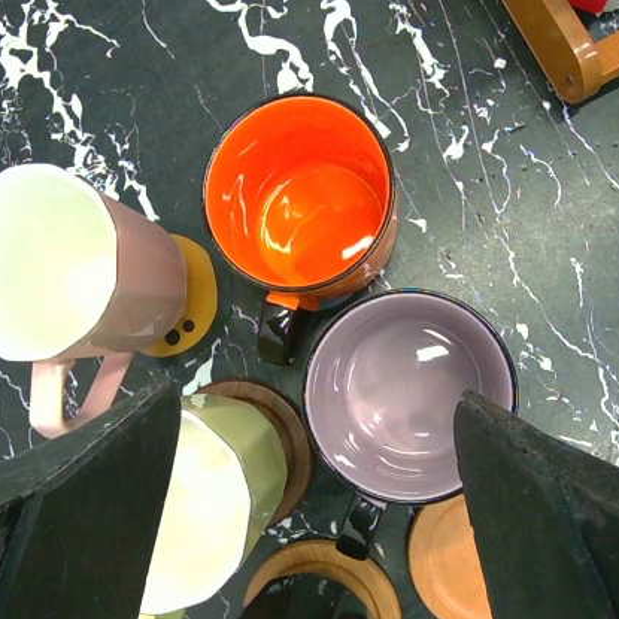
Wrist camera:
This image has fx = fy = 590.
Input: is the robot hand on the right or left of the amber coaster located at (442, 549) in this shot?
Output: left
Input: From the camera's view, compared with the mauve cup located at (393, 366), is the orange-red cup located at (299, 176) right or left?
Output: left
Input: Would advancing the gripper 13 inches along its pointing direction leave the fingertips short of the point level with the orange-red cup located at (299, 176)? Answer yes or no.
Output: no
